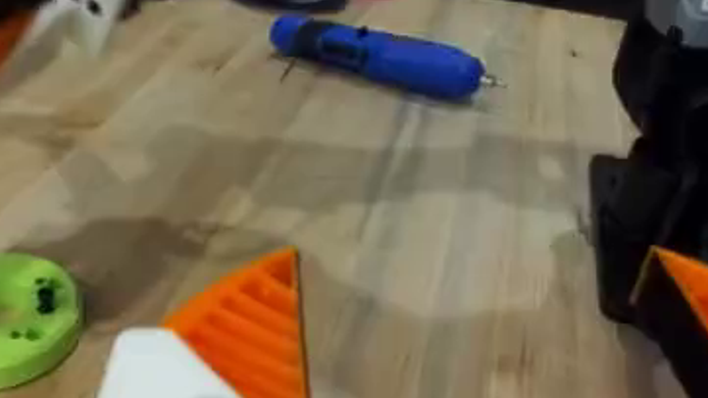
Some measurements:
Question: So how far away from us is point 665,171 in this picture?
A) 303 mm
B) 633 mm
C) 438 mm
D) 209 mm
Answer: C)

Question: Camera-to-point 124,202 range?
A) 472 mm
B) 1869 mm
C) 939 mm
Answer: A)

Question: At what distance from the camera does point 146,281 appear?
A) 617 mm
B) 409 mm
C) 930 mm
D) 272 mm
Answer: B)

